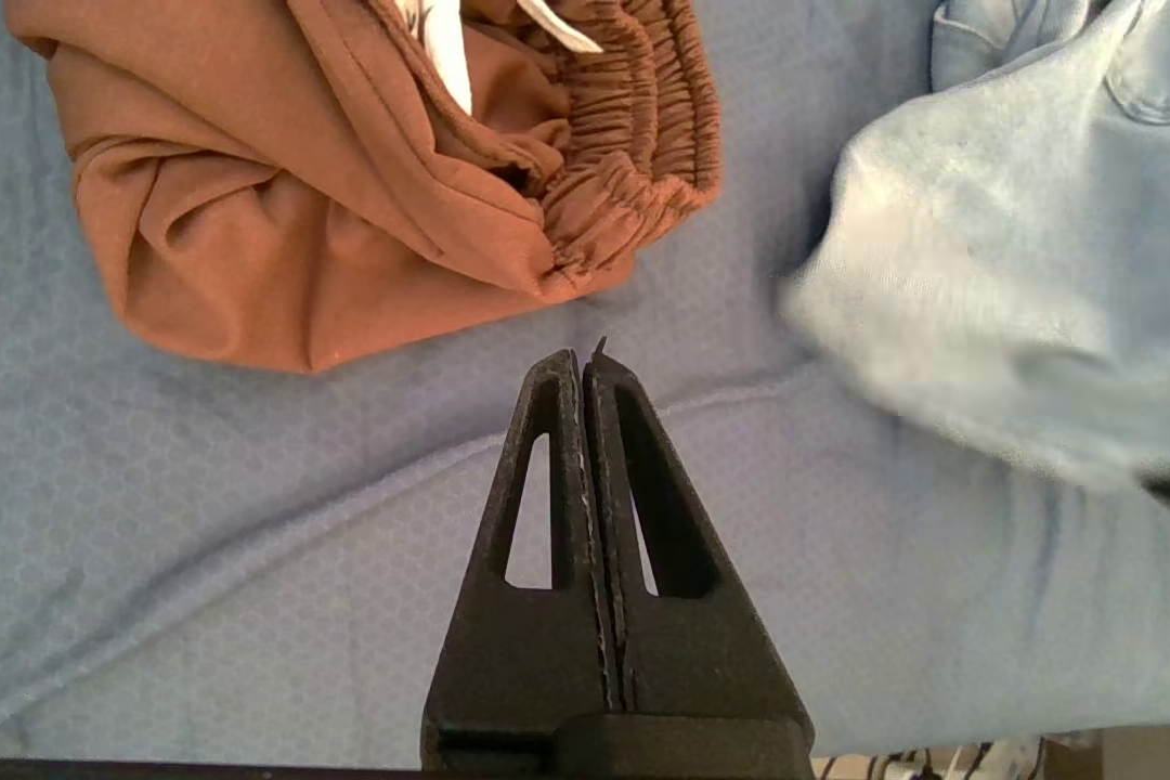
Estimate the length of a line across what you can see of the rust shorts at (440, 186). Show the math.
True span ≈ 20.6 cm
Endpoints: (73, 186), (719, 186)
Span in pixels = 719 - 73 = 646 px
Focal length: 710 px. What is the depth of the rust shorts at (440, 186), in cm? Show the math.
Depth = focal length * true span / span in pixels = 710 * 20.6 / 646 = 22.6 cm
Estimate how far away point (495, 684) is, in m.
0.070
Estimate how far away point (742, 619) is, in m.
0.078
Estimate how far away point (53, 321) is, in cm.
23.5
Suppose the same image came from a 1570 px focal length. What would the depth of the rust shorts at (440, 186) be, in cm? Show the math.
Depth = focal length * true span / span in pixels = 1570 * 20.6 / 646 = 50.1 cm
